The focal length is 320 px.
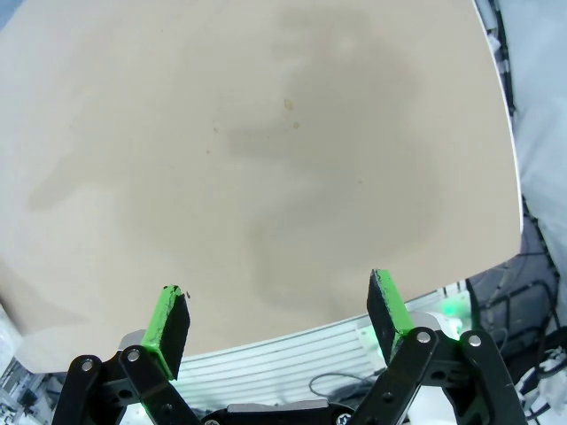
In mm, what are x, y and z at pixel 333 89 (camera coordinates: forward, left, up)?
(312, -51, 134)

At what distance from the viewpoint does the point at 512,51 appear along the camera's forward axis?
811mm

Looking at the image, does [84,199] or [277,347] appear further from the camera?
[277,347]

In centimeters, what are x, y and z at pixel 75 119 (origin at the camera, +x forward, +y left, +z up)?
(33.4, 26.5, 12.6)

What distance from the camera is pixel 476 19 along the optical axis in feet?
0.859

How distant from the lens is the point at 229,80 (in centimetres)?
31.2

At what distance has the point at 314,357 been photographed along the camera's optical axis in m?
0.705

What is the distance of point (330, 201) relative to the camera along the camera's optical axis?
14.37 inches

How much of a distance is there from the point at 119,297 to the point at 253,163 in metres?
0.311

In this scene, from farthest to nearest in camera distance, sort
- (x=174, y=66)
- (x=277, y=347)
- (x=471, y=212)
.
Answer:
(x=277, y=347) > (x=471, y=212) > (x=174, y=66)

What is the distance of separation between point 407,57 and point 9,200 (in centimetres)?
61.7

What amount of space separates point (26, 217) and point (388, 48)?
0.573 meters

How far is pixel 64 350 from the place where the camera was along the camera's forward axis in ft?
1.802

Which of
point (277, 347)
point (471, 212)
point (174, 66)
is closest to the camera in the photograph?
point (174, 66)

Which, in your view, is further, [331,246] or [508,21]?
[508,21]

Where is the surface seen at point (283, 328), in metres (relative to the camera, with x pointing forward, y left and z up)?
(0.453, 0.000, -0.162)

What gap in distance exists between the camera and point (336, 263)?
1.310ft

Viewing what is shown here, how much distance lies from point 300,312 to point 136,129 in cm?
32.3

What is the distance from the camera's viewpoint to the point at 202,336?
0.473 meters

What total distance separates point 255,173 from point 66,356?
623 mm

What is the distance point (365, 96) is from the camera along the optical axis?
0.312 meters

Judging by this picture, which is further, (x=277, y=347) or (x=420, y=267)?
(x=277, y=347)

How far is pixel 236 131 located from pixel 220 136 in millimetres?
19
